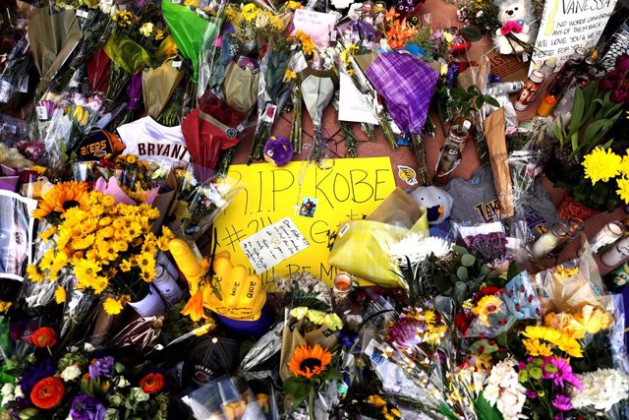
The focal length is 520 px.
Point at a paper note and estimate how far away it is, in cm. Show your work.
Position in the image: (293, 203)
Edge pixels: (218, 236), (393, 177)
Span in the image = √((393 − 218)² + (236 − 177)²) = 185 px
True span ≈ 67.7 cm
Distance = focal length × true span / span in the image = 520 × 67.7 / 185 = 190.3 cm
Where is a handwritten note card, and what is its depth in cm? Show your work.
Position in the image: (273, 245)
Edge pixels: (247, 258), (301, 232)
Span in the image = √((301 − 247)² + (258 − 232)²) = 60 px
True span ≈ 20.9 cm
Distance = focal length × true span / span in the image = 520 × 20.9 / 60 = 181.1 cm
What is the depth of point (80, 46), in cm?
214.4
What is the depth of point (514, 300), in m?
1.324
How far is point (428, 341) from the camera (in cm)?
138.8
